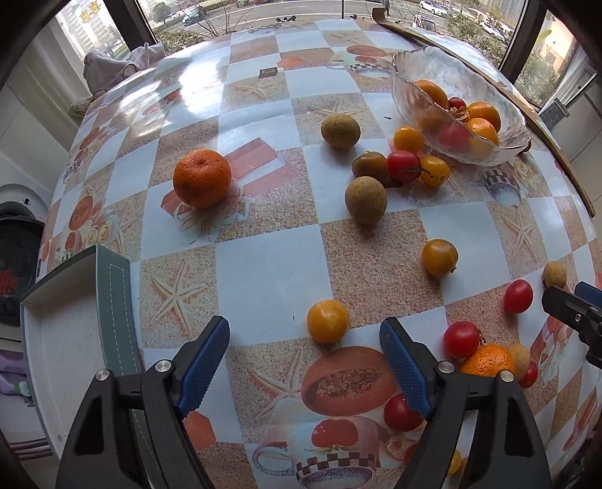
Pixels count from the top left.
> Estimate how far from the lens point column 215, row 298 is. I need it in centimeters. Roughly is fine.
I'd say 13 centimeters.
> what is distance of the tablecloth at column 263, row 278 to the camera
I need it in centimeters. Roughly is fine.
The depth is 13 centimeters.
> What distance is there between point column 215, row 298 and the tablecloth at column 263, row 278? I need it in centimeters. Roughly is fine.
I get 3 centimeters.
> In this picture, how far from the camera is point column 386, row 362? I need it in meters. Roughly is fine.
I'd say 0.11 meters.
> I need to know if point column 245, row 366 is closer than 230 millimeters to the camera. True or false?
true
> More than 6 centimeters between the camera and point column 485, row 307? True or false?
true
